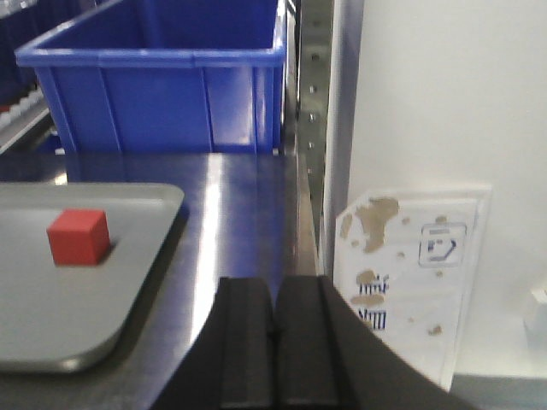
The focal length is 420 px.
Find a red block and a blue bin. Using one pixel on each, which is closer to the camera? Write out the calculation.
Red block: pixel (79, 234), depth ~ 34.7 cm
Blue bin: pixel (141, 76), depth ~ 55.0 cm
Depths: 34.7 < 55.0
Closer: red block
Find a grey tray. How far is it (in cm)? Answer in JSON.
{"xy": [63, 315], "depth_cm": 30.6}
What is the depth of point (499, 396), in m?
1.068
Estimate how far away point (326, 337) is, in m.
0.088
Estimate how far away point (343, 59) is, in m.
0.840
